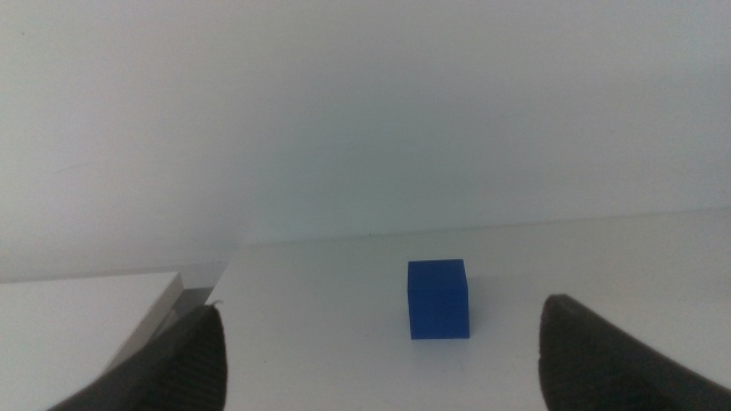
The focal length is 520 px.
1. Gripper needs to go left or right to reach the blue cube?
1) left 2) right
2)
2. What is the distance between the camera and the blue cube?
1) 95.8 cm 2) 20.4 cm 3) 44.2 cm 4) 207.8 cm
3)
